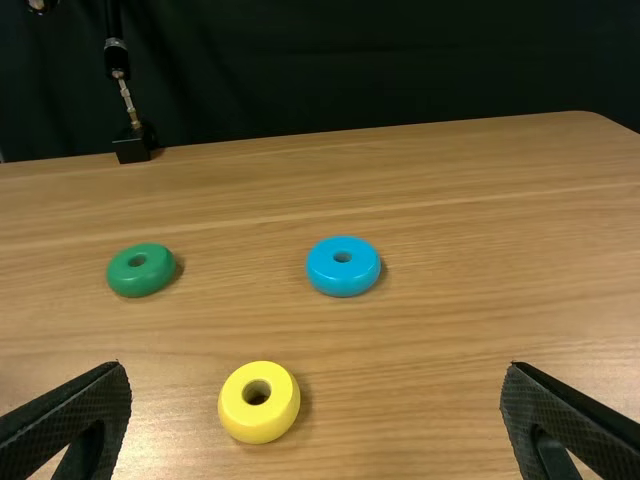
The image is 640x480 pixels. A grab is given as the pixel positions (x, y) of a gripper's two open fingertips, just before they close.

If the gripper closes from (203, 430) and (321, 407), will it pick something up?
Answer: Yes

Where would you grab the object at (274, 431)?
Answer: [[204, 429], [315, 389]]

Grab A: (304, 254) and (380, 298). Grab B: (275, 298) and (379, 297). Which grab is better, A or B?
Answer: A

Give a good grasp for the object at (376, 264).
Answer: [[295, 273], [392, 271]]

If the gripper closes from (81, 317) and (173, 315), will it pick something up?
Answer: No

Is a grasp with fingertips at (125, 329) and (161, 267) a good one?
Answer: No

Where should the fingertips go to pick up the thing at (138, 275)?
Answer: [[98, 293], [186, 258]]

